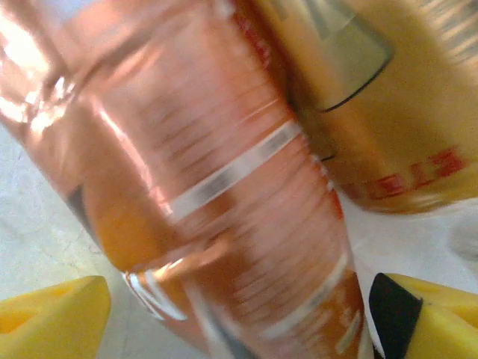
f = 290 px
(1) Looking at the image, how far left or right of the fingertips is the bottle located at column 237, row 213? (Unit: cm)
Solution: 0.1 centimeters to the left.
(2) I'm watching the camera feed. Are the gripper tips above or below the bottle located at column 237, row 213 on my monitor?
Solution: Below.
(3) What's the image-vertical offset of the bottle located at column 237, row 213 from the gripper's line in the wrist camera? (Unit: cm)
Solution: 4.5 centimeters up.
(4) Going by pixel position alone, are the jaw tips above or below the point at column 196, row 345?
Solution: Above.
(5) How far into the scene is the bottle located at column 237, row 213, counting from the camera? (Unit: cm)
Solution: 5.1 centimeters.
